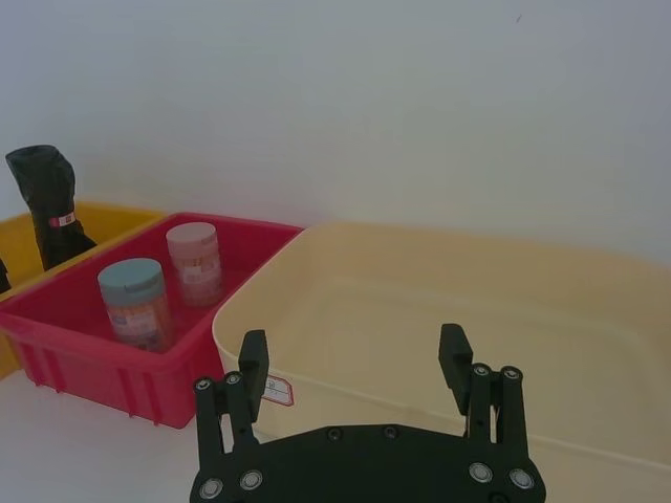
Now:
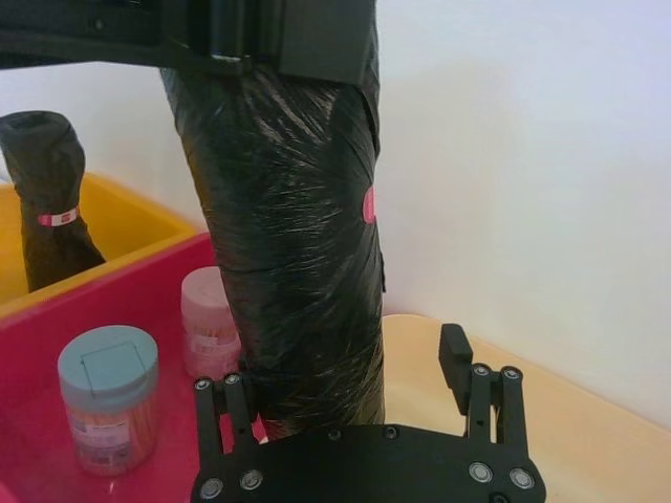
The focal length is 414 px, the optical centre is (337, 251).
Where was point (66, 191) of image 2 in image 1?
[65, 197]
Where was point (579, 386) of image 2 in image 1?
[453, 230]
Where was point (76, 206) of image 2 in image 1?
[73, 211]
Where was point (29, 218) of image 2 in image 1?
[42, 223]
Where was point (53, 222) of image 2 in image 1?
[61, 223]
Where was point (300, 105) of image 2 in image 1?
moved
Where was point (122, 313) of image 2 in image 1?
hidden
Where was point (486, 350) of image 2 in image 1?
[390, 228]
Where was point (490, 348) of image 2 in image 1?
[391, 225]
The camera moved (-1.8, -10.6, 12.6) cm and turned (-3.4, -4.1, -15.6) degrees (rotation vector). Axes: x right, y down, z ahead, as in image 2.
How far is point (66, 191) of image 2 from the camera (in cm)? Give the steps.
Same point in image 1: (65, 197)
Lens distortion: small
Without the rotation = (65, 197) rotated by (3.4, 4.1, 15.6) degrees = (128, 109)
Disparity in y = 109 − 191 = -82 px
Pixels from centre = 109 − 251 = -142 px
Depth = (focal length × move down − pixels from centre × move ahead) / disparity = (414 × (-10.6) − (-142) × 12.6) / (-82) = (-4388.4 − (-1789.2)) / (-82) = -2599.2 / (-82) = 31.7 cm
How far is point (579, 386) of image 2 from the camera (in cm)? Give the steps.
Same point in image 1: (453, 230)
Lens distortion: small
Without the rotation = (453, 230) rotated by (3.4, 4.1, 15.6) degrees = (490, 242)
Disparity in y = 242 − 386 = -144 px
Pixels from centre = 242 − 251 = -9 px
Depth = (focal length × move down − pixels from centre × move ahead) / disparity = (414 × (-10.6) − (-9) × 12.6) / (-144) = (-4388.4 − (-113.4)) / (-144) = -4275 / (-144) = 29.7 cm
